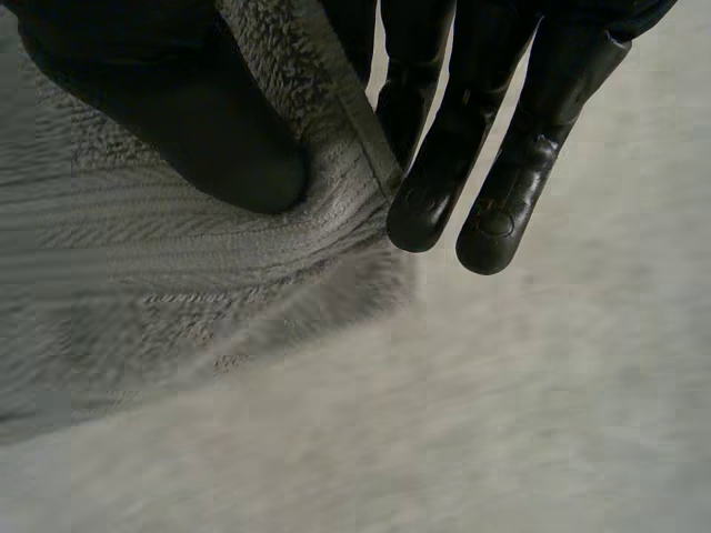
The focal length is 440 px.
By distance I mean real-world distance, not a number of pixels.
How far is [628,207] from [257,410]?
46.2cm

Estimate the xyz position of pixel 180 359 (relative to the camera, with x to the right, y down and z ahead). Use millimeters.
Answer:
(-185, 104, 472)

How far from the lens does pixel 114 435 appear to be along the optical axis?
0.47 metres

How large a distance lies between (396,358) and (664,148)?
37.5 centimetres

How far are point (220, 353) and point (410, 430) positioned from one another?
0.22 m

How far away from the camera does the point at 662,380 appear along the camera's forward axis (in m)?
0.48

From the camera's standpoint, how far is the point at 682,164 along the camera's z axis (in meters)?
0.48

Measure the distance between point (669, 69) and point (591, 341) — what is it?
1.022 feet

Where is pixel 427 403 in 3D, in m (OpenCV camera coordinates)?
(0.082, 0.153, 0.475)

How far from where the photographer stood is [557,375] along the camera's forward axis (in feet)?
1.56

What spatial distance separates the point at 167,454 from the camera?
1.555 ft

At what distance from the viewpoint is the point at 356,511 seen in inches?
18.46

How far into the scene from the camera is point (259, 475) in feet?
1.55

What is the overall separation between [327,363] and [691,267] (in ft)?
1.36

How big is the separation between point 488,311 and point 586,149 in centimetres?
20.7

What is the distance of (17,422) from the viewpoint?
1.540 feet

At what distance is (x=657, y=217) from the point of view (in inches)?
18.79

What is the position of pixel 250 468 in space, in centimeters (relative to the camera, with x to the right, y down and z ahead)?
(-11.0, 22.3, 47.4)
